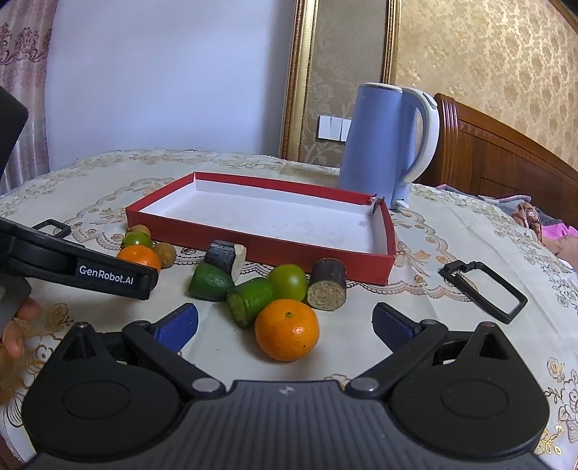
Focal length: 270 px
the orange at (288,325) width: 0.043 m
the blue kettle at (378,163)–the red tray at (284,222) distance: 0.220 m
